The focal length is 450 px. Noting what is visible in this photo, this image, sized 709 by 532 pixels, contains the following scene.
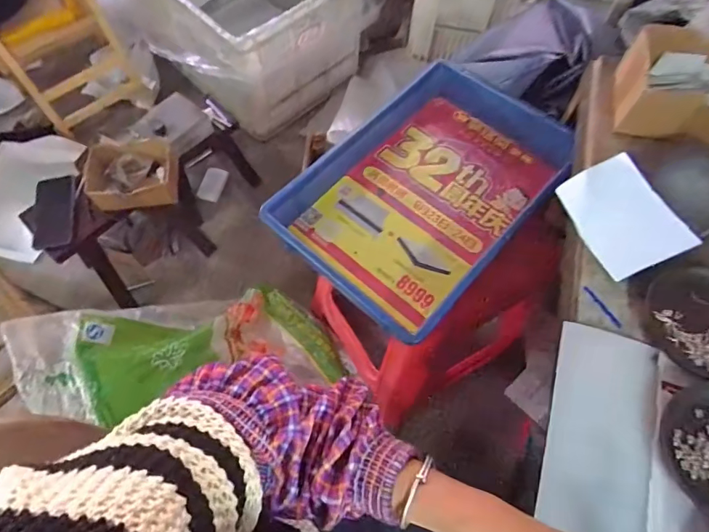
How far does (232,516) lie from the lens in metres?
0.223

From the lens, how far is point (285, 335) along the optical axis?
1011 mm

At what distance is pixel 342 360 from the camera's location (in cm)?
100.8

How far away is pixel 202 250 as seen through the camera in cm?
116.2

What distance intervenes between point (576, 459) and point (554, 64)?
62.9cm

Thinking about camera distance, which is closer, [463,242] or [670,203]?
[670,203]

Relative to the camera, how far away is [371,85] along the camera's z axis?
1.421 meters

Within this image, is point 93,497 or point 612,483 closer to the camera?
point 93,497

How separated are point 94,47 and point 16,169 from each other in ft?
1.640

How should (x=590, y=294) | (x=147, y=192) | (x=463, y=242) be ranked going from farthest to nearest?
(x=147, y=192), (x=463, y=242), (x=590, y=294)

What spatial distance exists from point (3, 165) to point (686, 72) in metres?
1.467

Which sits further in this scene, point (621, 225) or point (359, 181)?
point (359, 181)

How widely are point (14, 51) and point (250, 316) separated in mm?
932

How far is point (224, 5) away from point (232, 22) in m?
0.058

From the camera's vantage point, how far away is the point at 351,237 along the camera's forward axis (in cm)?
68.3

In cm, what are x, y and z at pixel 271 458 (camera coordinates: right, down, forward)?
(-5.4, 12.4, 28.6)

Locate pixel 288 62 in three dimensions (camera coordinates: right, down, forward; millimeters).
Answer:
(-174, -532, 1164)

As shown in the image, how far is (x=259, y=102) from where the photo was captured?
1199mm

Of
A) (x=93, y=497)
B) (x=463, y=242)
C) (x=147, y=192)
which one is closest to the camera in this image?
(x=93, y=497)

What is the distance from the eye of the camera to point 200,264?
1164mm

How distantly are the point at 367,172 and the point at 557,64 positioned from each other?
1.198ft

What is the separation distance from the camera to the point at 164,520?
163 mm

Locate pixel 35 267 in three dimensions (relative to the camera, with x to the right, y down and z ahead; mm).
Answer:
(-786, 4, 1070)
